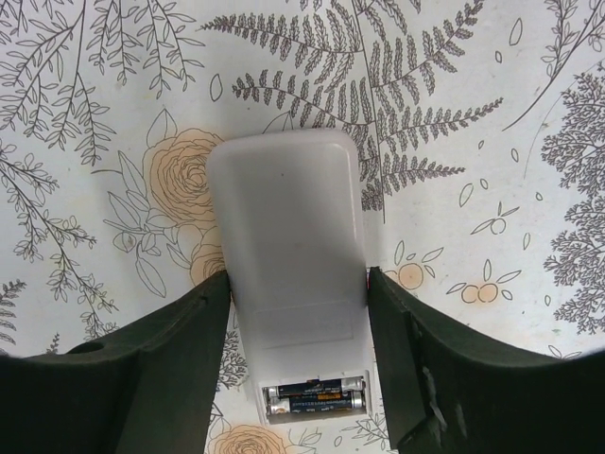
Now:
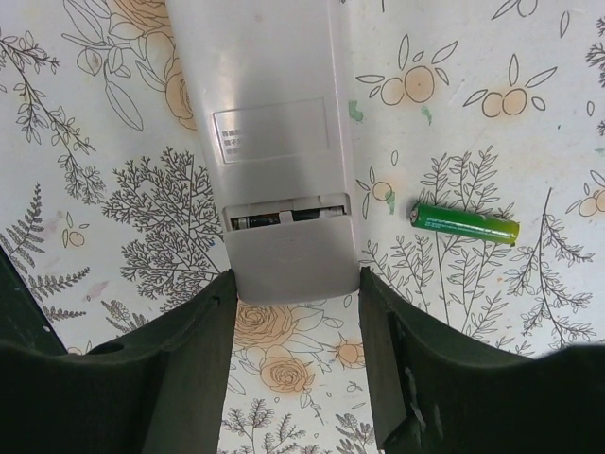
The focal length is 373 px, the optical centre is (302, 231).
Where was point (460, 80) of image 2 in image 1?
[445, 275]
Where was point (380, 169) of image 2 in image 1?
hidden
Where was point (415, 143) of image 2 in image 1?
hidden
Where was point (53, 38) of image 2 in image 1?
[95, 222]
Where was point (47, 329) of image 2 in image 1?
out of view
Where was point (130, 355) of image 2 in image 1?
on the gripper
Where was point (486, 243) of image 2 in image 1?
hidden
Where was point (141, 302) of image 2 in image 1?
hidden
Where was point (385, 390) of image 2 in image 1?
on the gripper
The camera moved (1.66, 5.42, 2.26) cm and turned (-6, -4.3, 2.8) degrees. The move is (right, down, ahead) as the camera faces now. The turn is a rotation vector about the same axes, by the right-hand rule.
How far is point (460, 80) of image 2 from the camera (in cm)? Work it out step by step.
In image 1: (445, 275)
Lens distortion: small
Corrected for the turn = (445, 275) rotated by (6, 4.3, -2.8) degrees = (478, 229)
Parallax in y = 229 − 80 = 149 px
Pixels from centre = 229 − 231 = -2 px
Depth = (focal length × move down − pixels from centre × move ahead) / parallax = (373 × 5.42 − (-2) × 2.26) / 149 = (2021.66 − (-4.52)) / 149 = 2026.18 / 149 = 13.6 cm
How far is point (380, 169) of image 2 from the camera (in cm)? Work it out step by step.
In image 1: hidden, so can't triangulate
Depth by eye ≈ 15.0 cm
